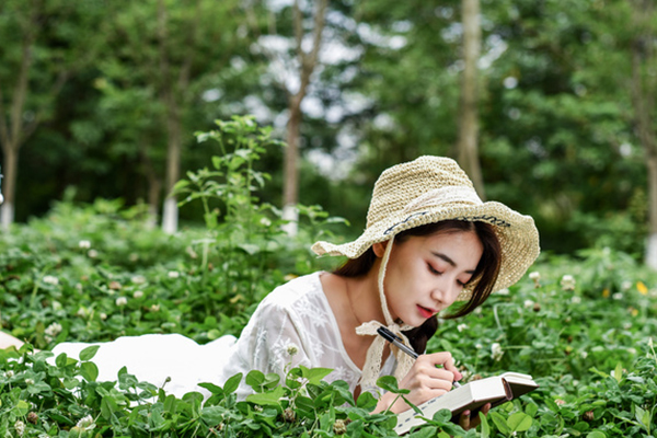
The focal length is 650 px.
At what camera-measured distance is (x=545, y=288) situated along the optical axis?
3.10 m

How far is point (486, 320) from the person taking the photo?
115 inches

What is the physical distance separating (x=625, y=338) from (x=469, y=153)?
7.86m

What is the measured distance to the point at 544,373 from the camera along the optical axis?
2609 millimetres

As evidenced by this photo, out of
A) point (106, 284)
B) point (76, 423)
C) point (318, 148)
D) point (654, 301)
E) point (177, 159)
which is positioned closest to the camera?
point (76, 423)

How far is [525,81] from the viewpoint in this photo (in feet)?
62.5

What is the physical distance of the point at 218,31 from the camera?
1558cm

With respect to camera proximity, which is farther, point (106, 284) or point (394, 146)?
point (394, 146)

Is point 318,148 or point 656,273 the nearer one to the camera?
point 656,273

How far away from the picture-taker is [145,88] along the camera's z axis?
65.0 ft

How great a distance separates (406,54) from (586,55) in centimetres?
524

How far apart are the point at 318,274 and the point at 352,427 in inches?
29.0

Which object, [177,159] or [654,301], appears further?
[177,159]

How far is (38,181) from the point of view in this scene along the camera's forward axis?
70.9ft

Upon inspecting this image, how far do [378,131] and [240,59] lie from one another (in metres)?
5.59

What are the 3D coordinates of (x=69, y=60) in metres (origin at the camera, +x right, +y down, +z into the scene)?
(-6.87, -4.20, 17.25)

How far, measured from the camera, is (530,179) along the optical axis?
59.9 feet

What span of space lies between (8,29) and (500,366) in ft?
56.4

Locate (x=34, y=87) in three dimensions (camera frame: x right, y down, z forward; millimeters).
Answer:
(-8828, -3962, 19516)

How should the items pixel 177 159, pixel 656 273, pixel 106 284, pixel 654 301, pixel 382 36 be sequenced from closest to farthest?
pixel 106 284, pixel 654 301, pixel 656 273, pixel 177 159, pixel 382 36

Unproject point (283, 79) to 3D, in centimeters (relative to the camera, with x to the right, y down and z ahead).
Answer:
(-79, -243, 1131)

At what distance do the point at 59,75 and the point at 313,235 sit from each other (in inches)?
704

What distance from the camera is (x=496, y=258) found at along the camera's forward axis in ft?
6.29
